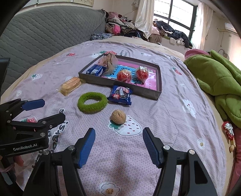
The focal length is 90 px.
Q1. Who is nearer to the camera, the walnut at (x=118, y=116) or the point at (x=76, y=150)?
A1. The point at (x=76, y=150) is the nearer one.

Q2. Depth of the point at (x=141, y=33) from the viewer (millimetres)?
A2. Roughly 1611 millimetres.

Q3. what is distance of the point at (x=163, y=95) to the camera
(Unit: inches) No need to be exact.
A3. Depth: 12 inches.

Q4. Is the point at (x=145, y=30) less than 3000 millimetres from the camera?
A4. Yes.

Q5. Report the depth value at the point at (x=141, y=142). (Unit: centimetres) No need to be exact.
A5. It's about 18 centimetres away.

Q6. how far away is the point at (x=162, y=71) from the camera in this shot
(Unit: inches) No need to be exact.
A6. That's 17 inches.

